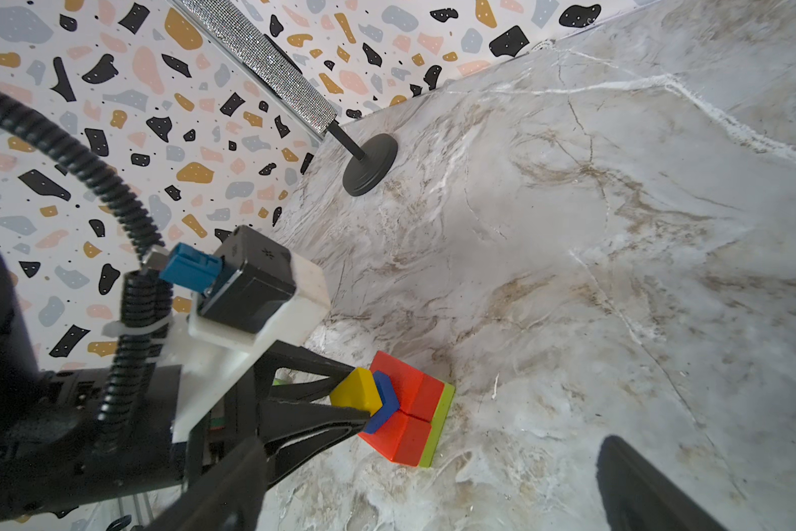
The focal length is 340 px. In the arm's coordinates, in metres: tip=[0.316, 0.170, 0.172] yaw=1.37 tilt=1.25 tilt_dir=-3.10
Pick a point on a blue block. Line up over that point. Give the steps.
Blue block: at (391, 405)
Where the gripper would land: (590, 509)
Gap right in the picture ≈ -0.108 m
Gap up in the picture ≈ 0.061 m
Picture right, in the arm's axes = (cos(yaw), sin(yaw)) = (cos(1.37), sin(1.37)) = (0.199, 0.980)
Picture up, in the arm's axes = (-sin(yaw), cos(yaw)) = (-0.980, 0.199)
Move = gap right * picture right + gap up * picture up = -0.108 * (0.199, 0.980) + 0.061 * (-0.980, 0.199) = (-0.081, -0.094) m
Target = tip + move = (0.316, 0.170) + (-0.081, -0.094) = (0.235, 0.076) m
Distance to move = sqrt((-0.081)^2 + (-0.094)^2) = 0.124 m
Lined up to begin with (within 0.02 m)? 0.124 >= 0.02, so no
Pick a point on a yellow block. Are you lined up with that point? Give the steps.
Yellow block: at (357, 393)
Where the gripper would land: (590, 509)
Gap right in the picture ≈ -0.116 m
Gap up in the picture ≈ 0.063 m
Picture right, in the arm's axes = (cos(yaw), sin(yaw)) = (cos(1.37), sin(1.37)) = (0.199, 0.980)
Picture up, in the arm's axes = (-sin(yaw), cos(yaw)) = (-0.980, 0.199)
Move = gap right * picture right + gap up * picture up = -0.116 * (0.199, 0.980) + 0.063 * (-0.980, 0.199) = (-0.085, -0.101) m
Target = tip + move = (0.316, 0.170) + (-0.085, -0.101) = (0.231, 0.069) m
Distance to move = sqrt((-0.085)^2 + (-0.101)^2) = 0.132 m
Lined up (within 0.02 m)? 0.132 >= 0.02, so no
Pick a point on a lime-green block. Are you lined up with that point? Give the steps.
Lime-green block: at (438, 420)
Where the gripper would land: (590, 509)
Gap right in the picture ≈ -0.097 m
Gap up in the picture ≈ 0.060 m
Picture right, in the arm's axes = (cos(yaw), sin(yaw)) = (cos(1.37), sin(1.37)) = (0.199, 0.980)
Picture up, in the arm's axes = (-sin(yaw), cos(yaw)) = (-0.980, 0.199)
Move = gap right * picture right + gap up * picture up = -0.097 * (0.199, 0.980) + 0.060 * (-0.980, 0.199) = (-0.078, -0.083) m
Target = tip + move = (0.316, 0.170) + (-0.078, -0.083) = (0.238, 0.087) m
Distance to move = sqrt((-0.078)^2 + (-0.083)^2) = 0.114 m
Lined up (within 0.02 m)? 0.114 >= 0.02, so no
